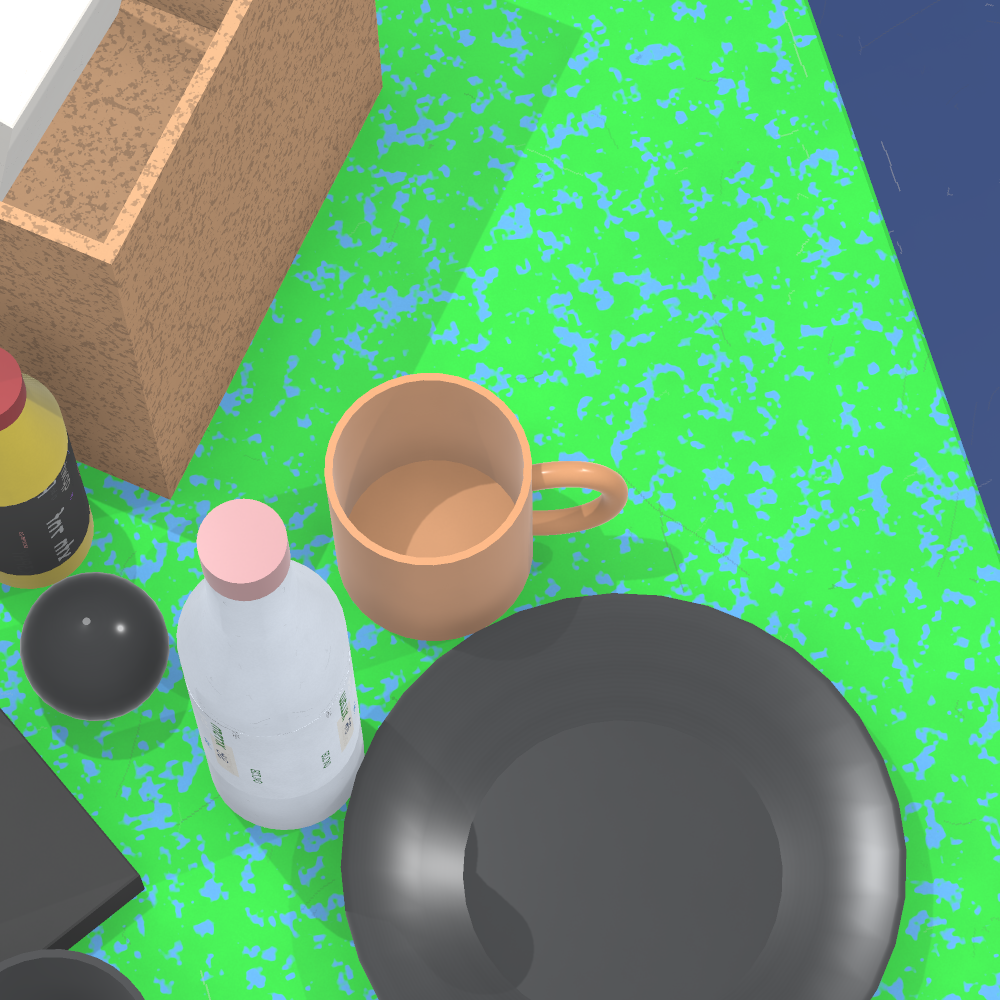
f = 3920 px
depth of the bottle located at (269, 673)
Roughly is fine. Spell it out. one hundred thirty-five centimetres
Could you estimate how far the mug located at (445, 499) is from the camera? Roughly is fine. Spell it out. one hundred fifty-four centimetres
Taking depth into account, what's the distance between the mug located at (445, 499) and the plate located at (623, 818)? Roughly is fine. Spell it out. fifteen centimetres
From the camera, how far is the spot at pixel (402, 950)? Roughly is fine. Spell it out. one hundred forty-six centimetres
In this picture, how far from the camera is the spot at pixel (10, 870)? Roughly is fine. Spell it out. one hundred forty-seven centimetres
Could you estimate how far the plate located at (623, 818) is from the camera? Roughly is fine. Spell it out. one hundred forty-nine centimetres
